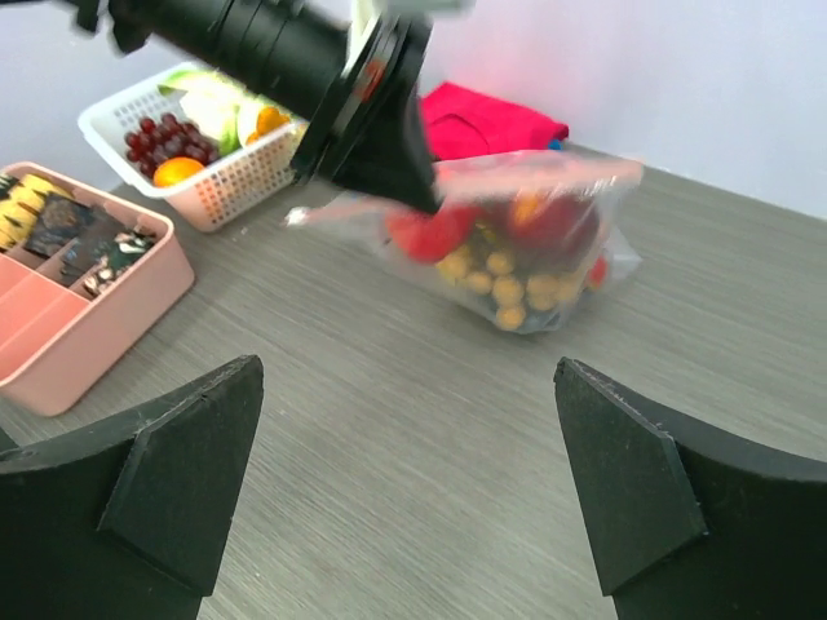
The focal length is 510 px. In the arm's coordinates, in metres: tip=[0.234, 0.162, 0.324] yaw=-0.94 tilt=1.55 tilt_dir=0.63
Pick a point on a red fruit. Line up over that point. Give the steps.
Red fruit: at (427, 238)
Where the gripper would land: (450, 583)
Gap right in the image: about -0.004 m
Gap up in the image: about 0.223 m
Image right, in the arm's axes = (cos(yaw), sin(yaw)) = (cos(-0.94), sin(-0.94)) = (0.590, -0.808)
Image up, in the arm's axes = (-sin(yaw), cos(yaw)) = (0.808, 0.590)
Move = gap right * image right + gap up * image up = -0.004 * (0.590, -0.808) + 0.223 * (0.808, 0.590) = (0.178, 0.135) m
Target = tip + move = (0.234, 0.162) + (0.178, 0.135) = (0.412, 0.297) m
Distance to move = sqrt(0.178^2 + 0.135^2) = 0.223 m
Already lined up (within 0.02 m)? 0.223 >= 0.02, so no
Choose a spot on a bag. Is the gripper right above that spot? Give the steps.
Bag: at (521, 239)
Where the gripper would land: (450, 583)
Gap right in the image: about 0.071 m
Gap up in the image: about 0.212 m
Image right, in the arm's axes = (cos(yaw), sin(yaw)) = (cos(-0.94), sin(-0.94)) = (0.590, -0.808)
Image up, in the arm's axes = (-sin(yaw), cos(yaw)) = (0.808, 0.590)
Move = gap right * image right + gap up * image up = 0.071 * (0.590, -0.808) + 0.212 * (0.808, 0.590) = (0.213, 0.068) m
Target = tip + move = (0.234, 0.162) + (0.213, 0.068) = (0.447, 0.230) m
Distance to move = sqrt(0.213^2 + 0.068^2) = 0.224 m
Lined up (within 0.02 m)? 0.224 >= 0.02, so no
